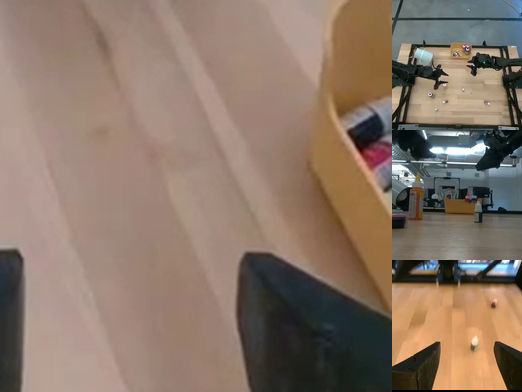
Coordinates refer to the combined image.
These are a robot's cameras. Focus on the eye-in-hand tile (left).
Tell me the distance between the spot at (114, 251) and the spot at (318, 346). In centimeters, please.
24.4 centimeters.
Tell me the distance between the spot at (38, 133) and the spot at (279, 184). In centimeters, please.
11.4 centimeters.
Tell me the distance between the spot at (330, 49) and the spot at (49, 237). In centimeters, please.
13.7 centimeters.
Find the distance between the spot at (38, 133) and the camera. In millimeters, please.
350 millimeters.
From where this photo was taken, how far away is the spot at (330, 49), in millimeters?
308 millimeters.
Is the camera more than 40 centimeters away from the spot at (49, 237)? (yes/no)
No.
